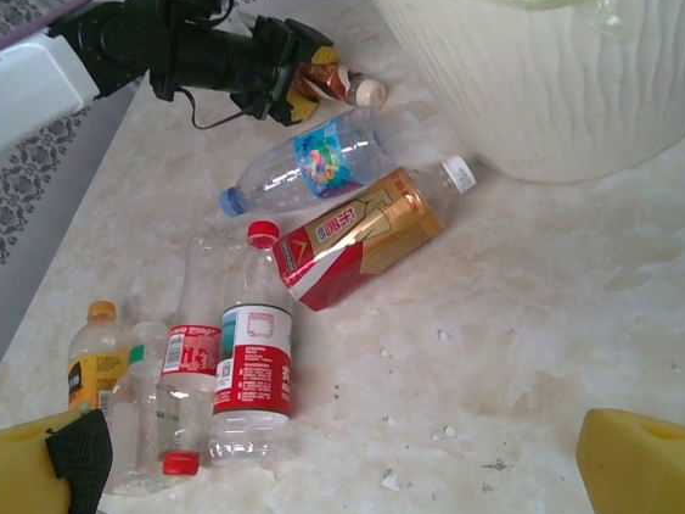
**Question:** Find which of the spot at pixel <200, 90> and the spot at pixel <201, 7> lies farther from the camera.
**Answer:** Of the spot at pixel <200, 90> and the spot at pixel <201, 7>, the one farther from the camera is the spot at pixel <200, 90>.

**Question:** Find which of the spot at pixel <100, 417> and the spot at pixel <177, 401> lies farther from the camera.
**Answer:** Of the spot at pixel <100, 417> and the spot at pixel <177, 401>, the one farther from the camera is the spot at pixel <177, 401>.

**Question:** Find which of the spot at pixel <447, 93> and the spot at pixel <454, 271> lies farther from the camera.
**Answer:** Of the spot at pixel <447, 93> and the spot at pixel <454, 271>, the one farther from the camera is the spot at pixel <454, 271>.

